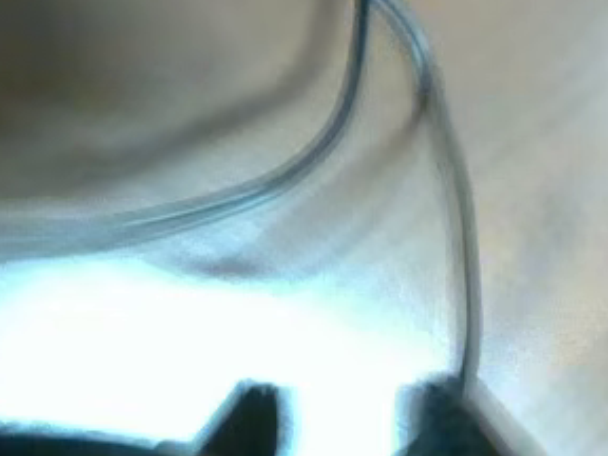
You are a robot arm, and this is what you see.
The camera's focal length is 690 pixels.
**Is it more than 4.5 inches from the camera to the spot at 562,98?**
yes

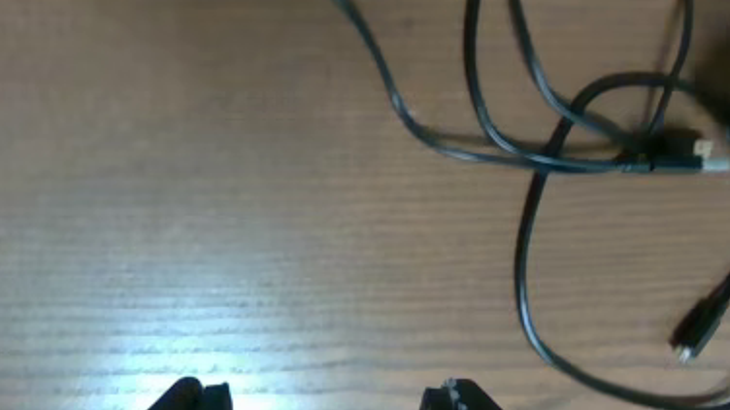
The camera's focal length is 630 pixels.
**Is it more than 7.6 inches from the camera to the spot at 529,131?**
yes

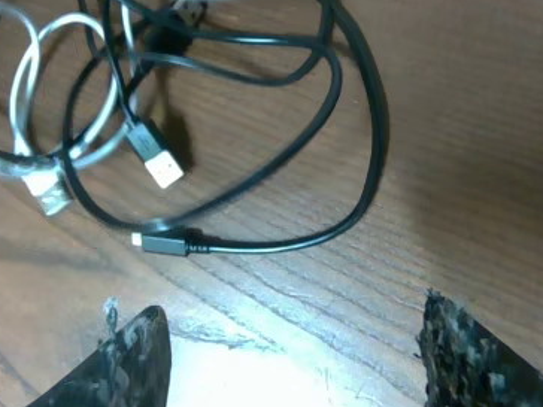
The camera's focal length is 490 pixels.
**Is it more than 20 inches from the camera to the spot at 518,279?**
no

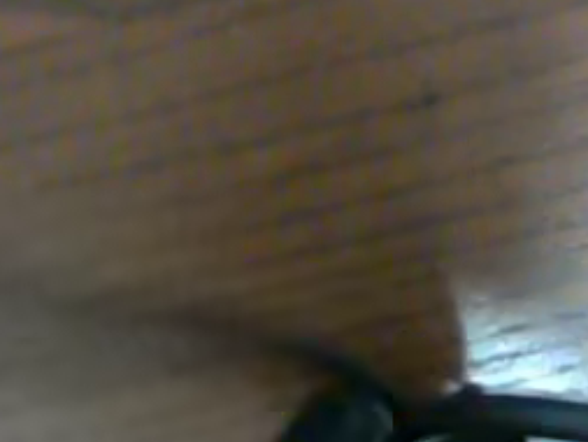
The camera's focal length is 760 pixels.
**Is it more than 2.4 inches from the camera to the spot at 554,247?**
yes

